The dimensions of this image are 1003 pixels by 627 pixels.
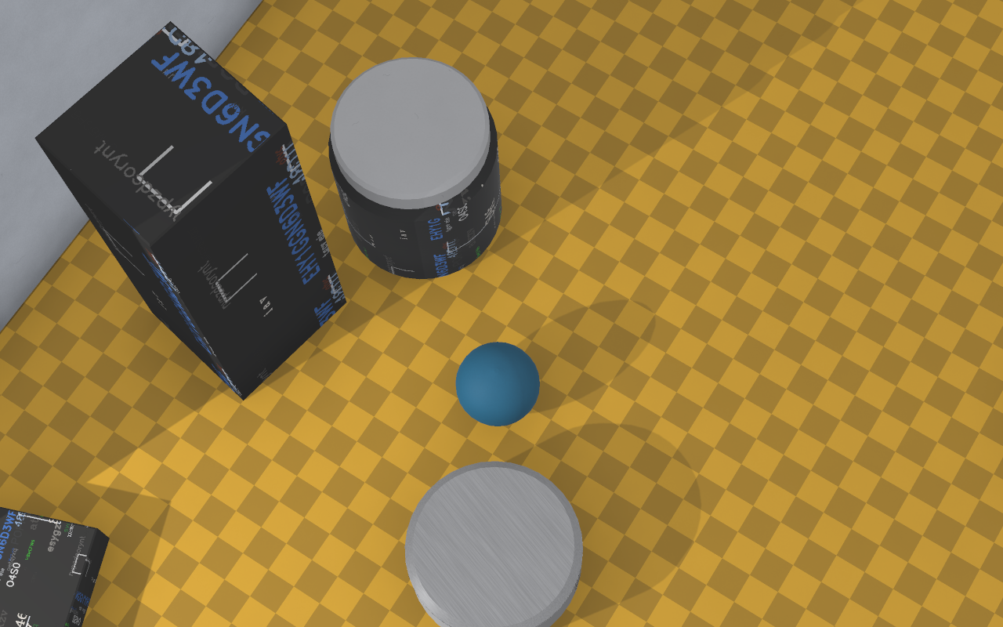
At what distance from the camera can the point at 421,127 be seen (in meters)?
0.743

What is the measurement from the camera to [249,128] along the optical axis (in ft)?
2.066

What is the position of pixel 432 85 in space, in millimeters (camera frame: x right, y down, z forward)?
(-34, -110, 751)

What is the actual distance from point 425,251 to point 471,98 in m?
0.084

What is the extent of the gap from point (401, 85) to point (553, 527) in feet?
0.737

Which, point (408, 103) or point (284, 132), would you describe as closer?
point (284, 132)

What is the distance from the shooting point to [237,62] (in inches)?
34.37

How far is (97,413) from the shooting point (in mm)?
802

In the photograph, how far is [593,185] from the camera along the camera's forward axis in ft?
2.755

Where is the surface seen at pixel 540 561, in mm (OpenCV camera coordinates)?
(18, 117, 732)

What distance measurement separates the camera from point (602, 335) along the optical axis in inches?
31.85

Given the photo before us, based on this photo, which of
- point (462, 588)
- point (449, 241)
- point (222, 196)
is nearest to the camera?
point (222, 196)

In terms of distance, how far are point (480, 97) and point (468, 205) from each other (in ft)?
0.172

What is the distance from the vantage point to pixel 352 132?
743 mm

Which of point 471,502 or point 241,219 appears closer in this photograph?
point 241,219

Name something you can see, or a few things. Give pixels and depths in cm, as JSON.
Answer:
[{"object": "can", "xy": [494, 548], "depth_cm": 73.5}, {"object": "ball", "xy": [497, 384], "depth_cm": 75.8}]

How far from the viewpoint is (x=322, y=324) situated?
2.670 ft

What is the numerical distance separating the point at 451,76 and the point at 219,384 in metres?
0.202
